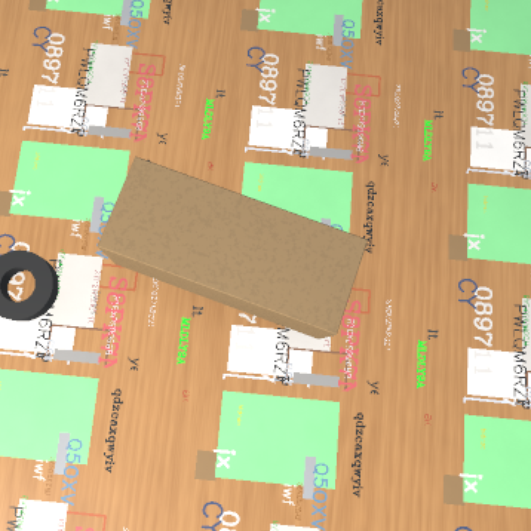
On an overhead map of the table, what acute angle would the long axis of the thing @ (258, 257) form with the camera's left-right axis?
20 degrees

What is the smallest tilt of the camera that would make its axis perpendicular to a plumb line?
79 degrees

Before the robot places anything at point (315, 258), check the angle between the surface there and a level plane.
0 degrees

